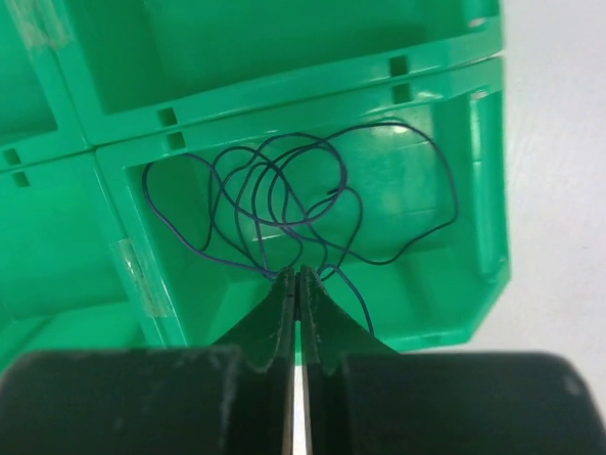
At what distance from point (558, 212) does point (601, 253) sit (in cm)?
4.2

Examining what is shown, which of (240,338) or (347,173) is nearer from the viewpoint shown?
(240,338)

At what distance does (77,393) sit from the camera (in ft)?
0.103

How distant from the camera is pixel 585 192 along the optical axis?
0.237 metres

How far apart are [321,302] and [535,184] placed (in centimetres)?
19.2

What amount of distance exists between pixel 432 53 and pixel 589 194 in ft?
0.527

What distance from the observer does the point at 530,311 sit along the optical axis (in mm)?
266

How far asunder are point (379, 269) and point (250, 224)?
0.084 m

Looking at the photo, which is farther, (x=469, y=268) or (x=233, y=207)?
(x=233, y=207)

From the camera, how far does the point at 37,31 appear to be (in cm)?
14.5

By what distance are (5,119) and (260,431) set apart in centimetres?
26.4

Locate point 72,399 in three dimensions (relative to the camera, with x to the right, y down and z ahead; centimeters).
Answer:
(-1.8, 1.4, 3.1)

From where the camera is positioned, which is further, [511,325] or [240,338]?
[511,325]

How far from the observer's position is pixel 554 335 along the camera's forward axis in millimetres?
272

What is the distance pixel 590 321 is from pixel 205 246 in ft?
0.850

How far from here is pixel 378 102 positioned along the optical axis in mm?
150

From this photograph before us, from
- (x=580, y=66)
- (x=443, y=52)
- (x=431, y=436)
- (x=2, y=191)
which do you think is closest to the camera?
(x=431, y=436)

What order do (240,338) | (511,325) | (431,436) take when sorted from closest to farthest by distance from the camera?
(431,436), (240,338), (511,325)

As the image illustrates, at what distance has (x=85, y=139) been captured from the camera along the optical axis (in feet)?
0.524

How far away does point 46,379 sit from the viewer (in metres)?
0.032

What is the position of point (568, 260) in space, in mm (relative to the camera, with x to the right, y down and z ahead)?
(169, 21, 252)

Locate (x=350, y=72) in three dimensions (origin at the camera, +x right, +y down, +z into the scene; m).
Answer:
(0.017, -0.057, 0.147)

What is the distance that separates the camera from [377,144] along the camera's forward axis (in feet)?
0.750
